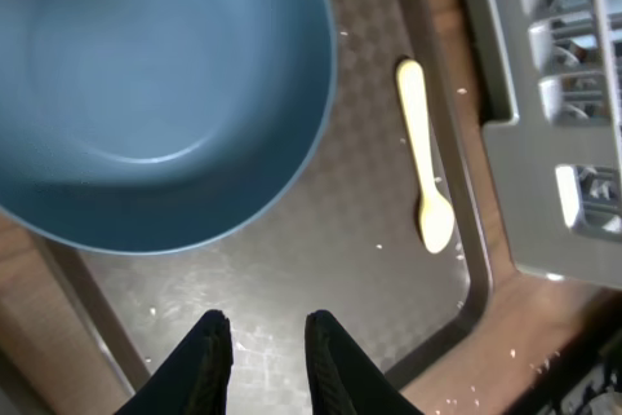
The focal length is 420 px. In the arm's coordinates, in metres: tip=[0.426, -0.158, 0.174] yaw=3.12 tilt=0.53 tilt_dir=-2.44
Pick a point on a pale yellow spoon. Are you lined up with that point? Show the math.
Pale yellow spoon: pixel (436, 219)
Spot straight below the gripper: (150, 209)
Offset right in the image ≈ 0.231 m
Offset up in the image ≈ -0.024 m
Image right, in the arm's axes = (cos(yaw), sin(yaw)) = (cos(3.12), sin(3.12)) = (-1.000, 0.022)
Image up, in the arm's axes = (-sin(yaw), cos(yaw)) = (-0.022, -1.000)
Move = offset right × image right + offset up × image up = 0.231 × (-1.000, 0.022) + (-0.024) × (-0.022, -1.000) = (-0.230, 0.029) m
New position = tip + move = (0.426, -0.158) + (-0.230, 0.029) = (0.196, -0.129) m
Length of the move = √((-0.230)² + 0.029²) = 0.232 m
Lined up (within 0.02 m)? 0.232 ≥ 0.02, so no
